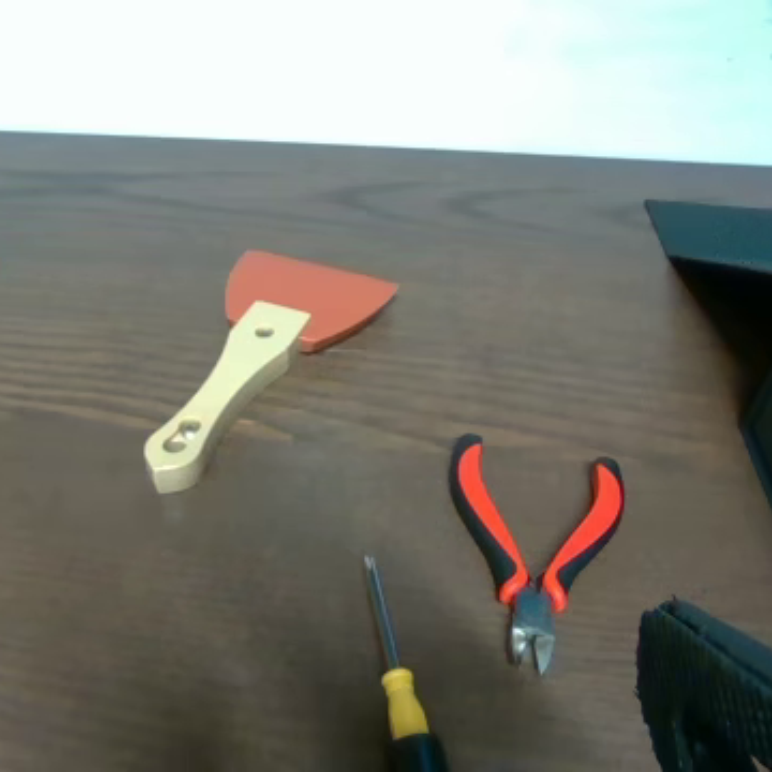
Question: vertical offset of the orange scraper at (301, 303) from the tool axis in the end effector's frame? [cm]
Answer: The gripper should go 5.6cm down.

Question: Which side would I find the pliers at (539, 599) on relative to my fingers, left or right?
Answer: The answer is right.

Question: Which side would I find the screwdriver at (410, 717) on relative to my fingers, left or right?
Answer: The answer is right.

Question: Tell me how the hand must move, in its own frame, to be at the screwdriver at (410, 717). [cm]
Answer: Move 3.5cm right, 11.8cm down and 8.0cm forward.

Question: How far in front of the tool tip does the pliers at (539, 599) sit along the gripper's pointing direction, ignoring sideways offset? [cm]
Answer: About 12.3cm, forward only.

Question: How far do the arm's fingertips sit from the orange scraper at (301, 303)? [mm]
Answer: I'd put it at 302mm.

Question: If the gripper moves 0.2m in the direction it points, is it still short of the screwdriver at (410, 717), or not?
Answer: no

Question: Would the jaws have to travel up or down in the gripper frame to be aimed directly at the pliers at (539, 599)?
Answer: It's down in the gripper's frame.

